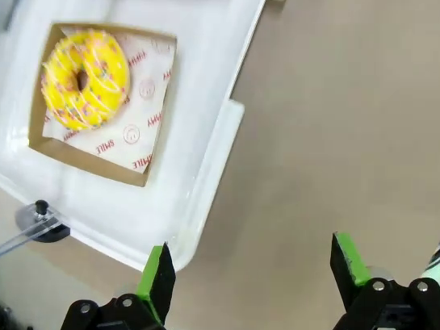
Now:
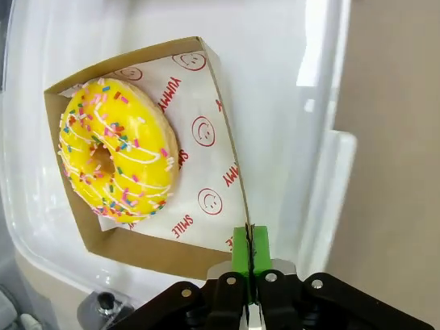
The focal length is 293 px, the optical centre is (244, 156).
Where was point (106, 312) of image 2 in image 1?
[39, 216]
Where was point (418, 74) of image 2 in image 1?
[307, 77]
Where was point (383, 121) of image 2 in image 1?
[273, 106]
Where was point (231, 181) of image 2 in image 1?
[151, 123]
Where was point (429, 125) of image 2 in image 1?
[311, 116]
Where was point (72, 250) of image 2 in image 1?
[24, 170]
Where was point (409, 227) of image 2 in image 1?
[286, 196]
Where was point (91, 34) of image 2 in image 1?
[86, 7]
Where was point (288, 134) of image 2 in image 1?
[199, 101]
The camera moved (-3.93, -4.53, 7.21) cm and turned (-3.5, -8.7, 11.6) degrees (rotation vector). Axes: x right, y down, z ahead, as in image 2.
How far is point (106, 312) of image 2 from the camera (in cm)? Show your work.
In image 1: (39, 216)
Lens distortion: too large to triangulate
Depth by eye ~ 19.1 cm
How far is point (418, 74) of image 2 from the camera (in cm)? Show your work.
In image 1: (307, 77)
Lens distortion: too large to triangulate
Depth by eye ~ 16.7 cm
